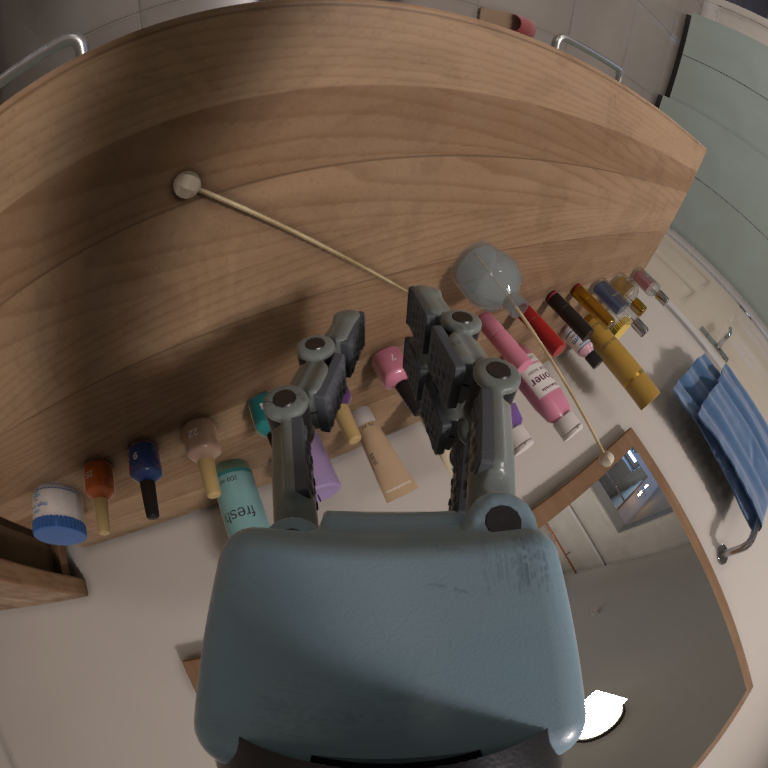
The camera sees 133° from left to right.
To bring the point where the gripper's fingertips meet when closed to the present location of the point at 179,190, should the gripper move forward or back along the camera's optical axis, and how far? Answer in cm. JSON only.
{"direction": "back", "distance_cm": 3.3}

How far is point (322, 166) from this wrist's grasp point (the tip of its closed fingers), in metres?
0.100

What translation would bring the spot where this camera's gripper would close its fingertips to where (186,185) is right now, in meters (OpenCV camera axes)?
(-0.089, -0.069, -0.034)

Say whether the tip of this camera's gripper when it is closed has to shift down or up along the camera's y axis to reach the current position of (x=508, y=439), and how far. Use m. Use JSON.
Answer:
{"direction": "down", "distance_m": 0.035}

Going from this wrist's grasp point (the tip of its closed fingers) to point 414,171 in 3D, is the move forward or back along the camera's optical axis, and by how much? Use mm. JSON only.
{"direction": "forward", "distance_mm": 27}

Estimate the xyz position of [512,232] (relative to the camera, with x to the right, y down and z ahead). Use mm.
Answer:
(112, -133, 253)

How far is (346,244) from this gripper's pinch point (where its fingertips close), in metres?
0.089

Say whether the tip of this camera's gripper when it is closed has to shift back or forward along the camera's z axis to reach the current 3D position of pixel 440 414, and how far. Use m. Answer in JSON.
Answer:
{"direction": "back", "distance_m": 0.028}

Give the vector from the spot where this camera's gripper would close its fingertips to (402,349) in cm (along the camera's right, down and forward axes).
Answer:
(1.8, -1.3, 17.6)

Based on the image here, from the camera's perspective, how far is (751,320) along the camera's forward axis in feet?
2.773

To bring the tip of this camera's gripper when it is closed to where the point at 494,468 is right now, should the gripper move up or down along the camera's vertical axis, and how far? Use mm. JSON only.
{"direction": "down", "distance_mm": 40}

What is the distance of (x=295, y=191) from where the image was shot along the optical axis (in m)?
0.151

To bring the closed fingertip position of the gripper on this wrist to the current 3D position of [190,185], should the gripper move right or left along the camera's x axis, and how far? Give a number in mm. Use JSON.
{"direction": "left", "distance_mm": 88}

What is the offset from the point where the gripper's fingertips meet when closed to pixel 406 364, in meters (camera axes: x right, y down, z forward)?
(0.010, 0.011, 0.010)

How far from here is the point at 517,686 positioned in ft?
0.106

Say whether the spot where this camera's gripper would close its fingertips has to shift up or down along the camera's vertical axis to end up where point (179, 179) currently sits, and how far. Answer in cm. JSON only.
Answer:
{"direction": "up", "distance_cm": 7.1}

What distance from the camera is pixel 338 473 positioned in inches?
17.62
